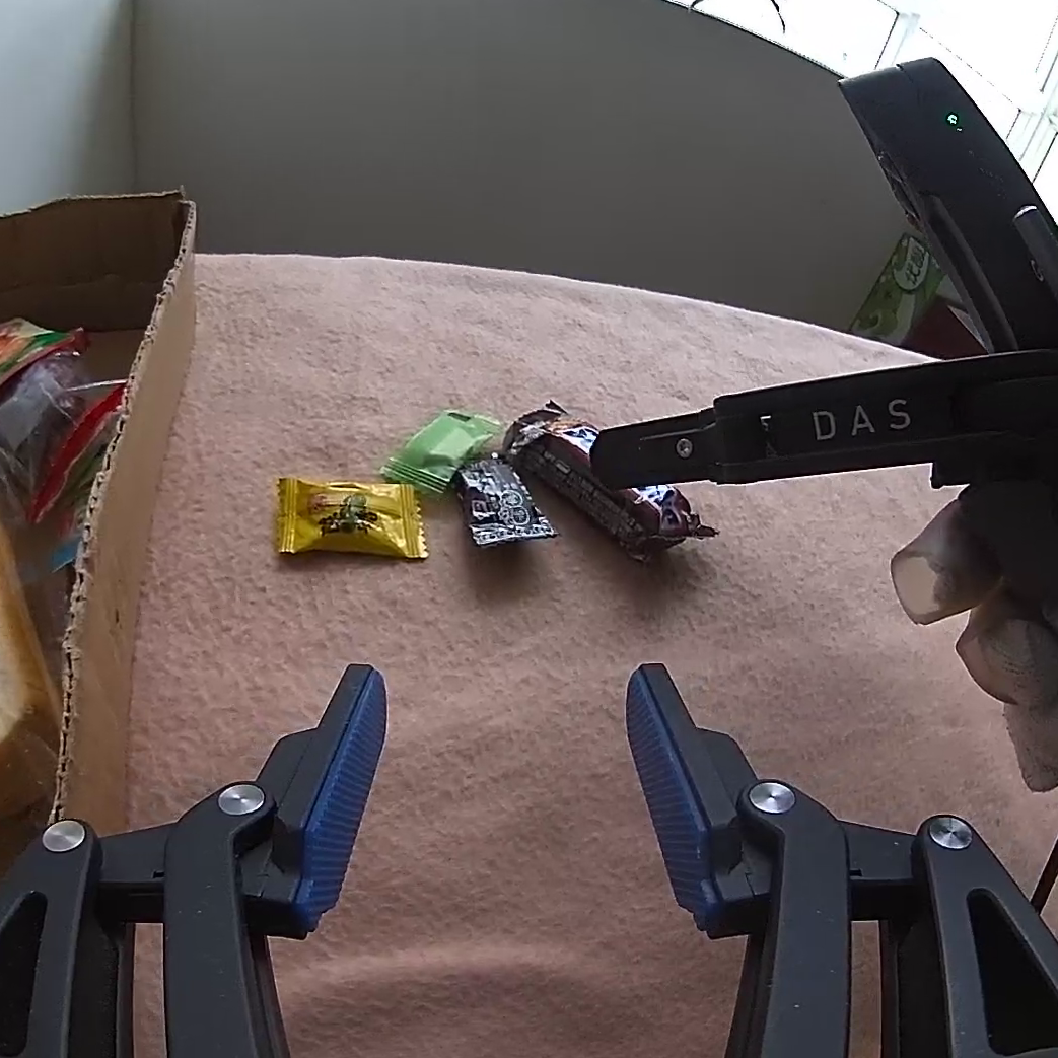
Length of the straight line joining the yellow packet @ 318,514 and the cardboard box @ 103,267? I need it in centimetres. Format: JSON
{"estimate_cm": 15.7}
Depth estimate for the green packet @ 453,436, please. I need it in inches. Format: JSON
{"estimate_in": 8.9}
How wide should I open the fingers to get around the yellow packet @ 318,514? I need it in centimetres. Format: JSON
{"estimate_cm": 2.2}
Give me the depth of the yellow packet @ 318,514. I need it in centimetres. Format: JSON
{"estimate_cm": 18.8}
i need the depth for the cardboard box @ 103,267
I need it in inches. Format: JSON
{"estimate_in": 8.3}
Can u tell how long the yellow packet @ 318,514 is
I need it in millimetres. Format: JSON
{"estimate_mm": 46}
